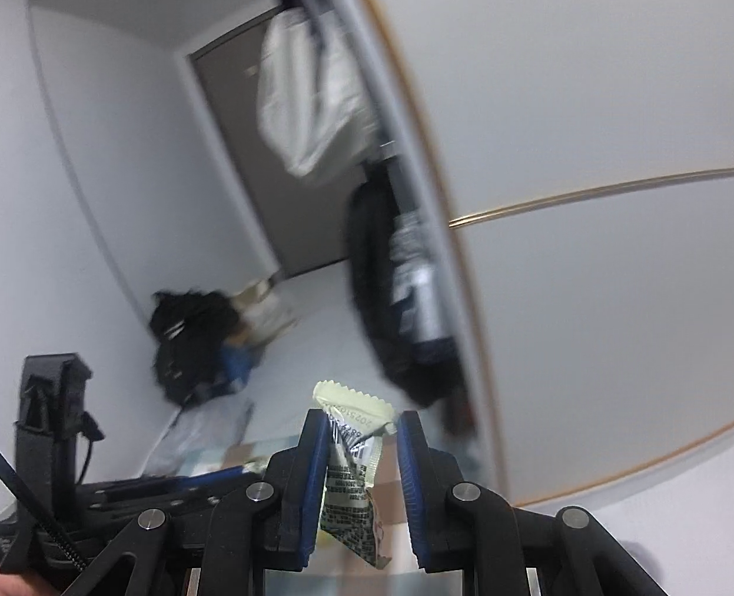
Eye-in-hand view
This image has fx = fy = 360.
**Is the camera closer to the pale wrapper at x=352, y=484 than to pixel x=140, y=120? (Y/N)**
Y.

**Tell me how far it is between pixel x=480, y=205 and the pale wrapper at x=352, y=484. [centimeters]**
30.8 cm.

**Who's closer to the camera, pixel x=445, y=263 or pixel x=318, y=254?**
Pixel x=445, y=263.

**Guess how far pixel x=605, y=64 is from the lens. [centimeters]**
25.2 cm.

